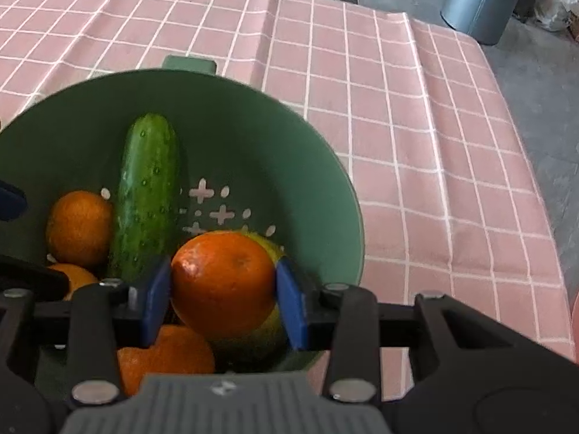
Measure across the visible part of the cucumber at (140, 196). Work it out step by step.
Real span ~ 3.3 cm
Endpoints: (116, 195), (178, 200)
Span in the image = sqrt((178 - 116)**2 + (200 - 195)**2) = 62 px
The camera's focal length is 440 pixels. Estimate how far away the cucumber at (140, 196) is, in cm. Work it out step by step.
Depth = focal length * real span / span in the image = 440 * 3.3 / 62 = 23.4 cm
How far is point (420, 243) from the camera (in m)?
0.276
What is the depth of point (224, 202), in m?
0.278
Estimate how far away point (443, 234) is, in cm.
28.1
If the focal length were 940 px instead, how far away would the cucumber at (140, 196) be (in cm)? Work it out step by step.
Depth = focal length * real span / span in the image = 940 * 3.3 / 62 = 50.0 cm
